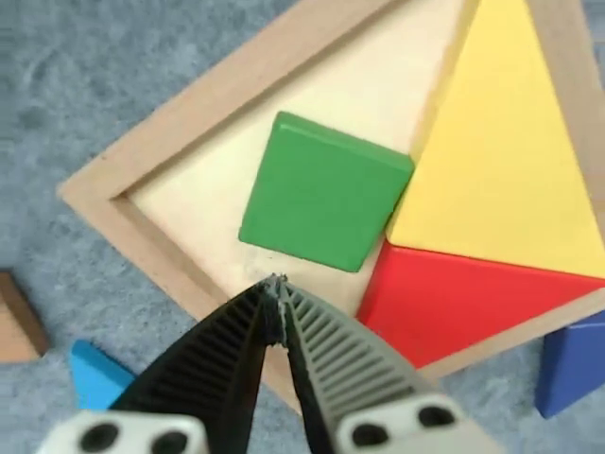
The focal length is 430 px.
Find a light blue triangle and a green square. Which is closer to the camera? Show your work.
Light blue triangle: pixel (99, 378), depth ≈ 14.6 cm
Green square: pixel (328, 188), depth ≈ 10.6 cm
Comparison: 10.6 < 14.6
Closer: green square
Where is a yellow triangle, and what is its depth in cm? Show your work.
Location: (496, 193)
Edge pixels: (495, 260), (533, 25)
Apparent size = sqrt((533 - 495)^2 + (260 - 25)^2) = 238 px
Physical size ≈ 5.9 cm
Distance = focal length * physical size / apparent size = 430 * 5.9 / 238 = 10.7 cm
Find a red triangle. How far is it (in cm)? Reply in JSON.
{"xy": [433, 303], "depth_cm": 12.7}
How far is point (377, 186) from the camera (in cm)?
10.6
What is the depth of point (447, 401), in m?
0.08
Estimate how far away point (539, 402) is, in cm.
16.2
